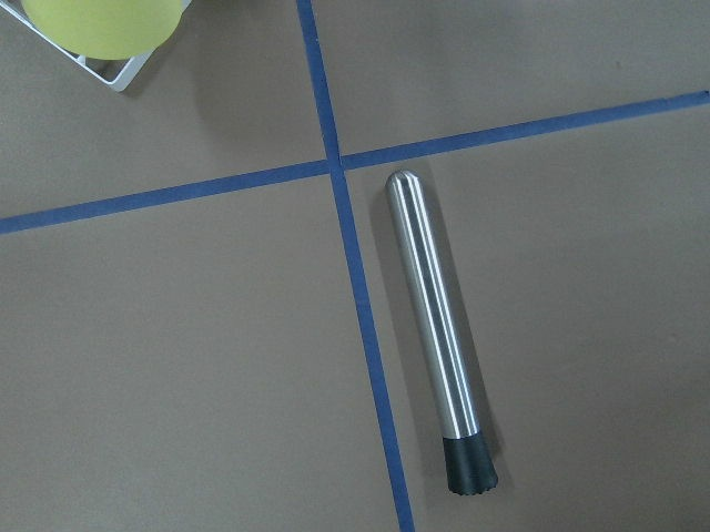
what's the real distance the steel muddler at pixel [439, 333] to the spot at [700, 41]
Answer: About 0.276 m apart.
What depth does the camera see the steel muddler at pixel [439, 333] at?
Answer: Looks like 0.330 m.
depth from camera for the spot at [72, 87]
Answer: The spot at [72, 87] sits about 0.335 m away.
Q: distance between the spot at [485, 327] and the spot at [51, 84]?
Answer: Approximately 0.327 m.
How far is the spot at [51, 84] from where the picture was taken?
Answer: Its depth is about 0.334 m.
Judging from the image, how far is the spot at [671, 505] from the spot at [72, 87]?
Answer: The distance is about 0.493 m.
